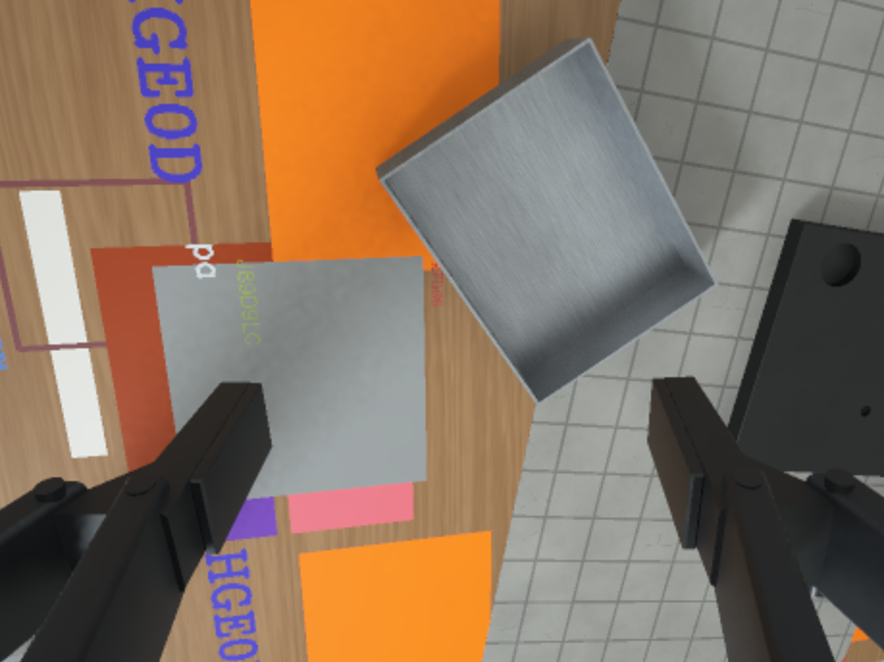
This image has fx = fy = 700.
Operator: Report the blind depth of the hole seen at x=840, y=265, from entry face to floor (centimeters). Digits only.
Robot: 0.8
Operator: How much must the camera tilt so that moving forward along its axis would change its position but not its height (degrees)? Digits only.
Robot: 67
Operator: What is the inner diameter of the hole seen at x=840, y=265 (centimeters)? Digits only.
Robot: 3.4
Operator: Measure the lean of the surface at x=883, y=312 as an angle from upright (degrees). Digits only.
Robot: 90
